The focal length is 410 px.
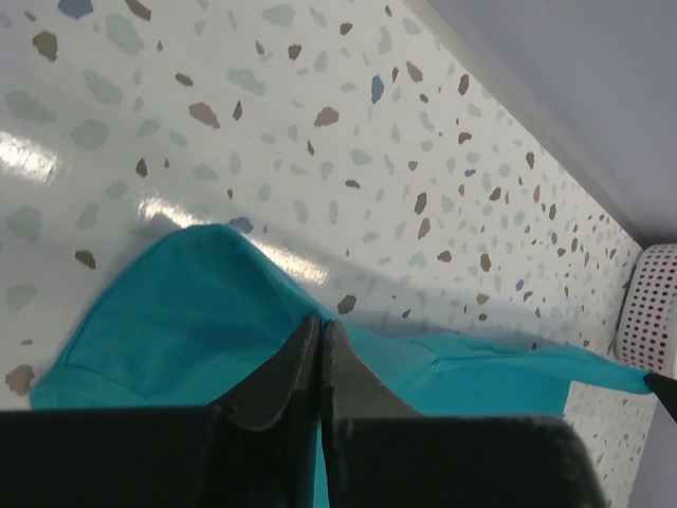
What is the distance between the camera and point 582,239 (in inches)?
20.92

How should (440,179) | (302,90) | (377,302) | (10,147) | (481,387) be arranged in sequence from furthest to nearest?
(481,387) → (440,179) → (377,302) → (302,90) → (10,147)

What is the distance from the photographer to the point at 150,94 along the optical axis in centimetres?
23.7

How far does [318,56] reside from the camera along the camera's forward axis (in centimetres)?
29.3

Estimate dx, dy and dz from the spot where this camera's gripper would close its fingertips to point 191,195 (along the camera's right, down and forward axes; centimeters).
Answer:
(-8.8, -6.3, 10.9)

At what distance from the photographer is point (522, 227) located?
45.5 centimetres

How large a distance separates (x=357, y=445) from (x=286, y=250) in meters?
0.271

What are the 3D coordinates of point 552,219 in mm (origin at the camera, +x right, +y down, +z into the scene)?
(246, -45, 487)

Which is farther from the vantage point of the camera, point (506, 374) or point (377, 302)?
point (506, 374)

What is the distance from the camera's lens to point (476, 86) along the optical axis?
0.386 metres

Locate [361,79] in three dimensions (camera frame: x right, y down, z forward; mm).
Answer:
(12, -136, 315)

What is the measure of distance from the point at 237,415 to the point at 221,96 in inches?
9.40

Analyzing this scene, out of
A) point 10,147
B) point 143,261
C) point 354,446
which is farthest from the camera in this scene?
point 143,261

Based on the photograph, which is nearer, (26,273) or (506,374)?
(26,273)

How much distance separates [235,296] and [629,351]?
23.60 inches

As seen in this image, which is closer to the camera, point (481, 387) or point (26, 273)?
point (26, 273)

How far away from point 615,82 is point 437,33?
0.537 ft

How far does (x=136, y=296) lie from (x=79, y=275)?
0.105ft

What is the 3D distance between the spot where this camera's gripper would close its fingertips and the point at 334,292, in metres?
0.178

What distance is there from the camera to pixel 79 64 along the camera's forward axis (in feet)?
0.711

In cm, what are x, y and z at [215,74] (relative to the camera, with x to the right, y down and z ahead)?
(-8.1, -11.4, 25.5)

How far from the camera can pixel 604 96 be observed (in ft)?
1.254

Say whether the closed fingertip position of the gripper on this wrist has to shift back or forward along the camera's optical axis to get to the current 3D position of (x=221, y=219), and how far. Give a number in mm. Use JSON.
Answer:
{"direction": "forward", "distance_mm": 121}

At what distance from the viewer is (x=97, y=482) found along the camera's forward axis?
0.097ft

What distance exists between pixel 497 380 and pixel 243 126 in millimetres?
350

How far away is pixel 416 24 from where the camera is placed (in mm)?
338

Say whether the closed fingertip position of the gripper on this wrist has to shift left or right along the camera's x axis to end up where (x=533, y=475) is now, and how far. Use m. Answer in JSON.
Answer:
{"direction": "right", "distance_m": 0.022}
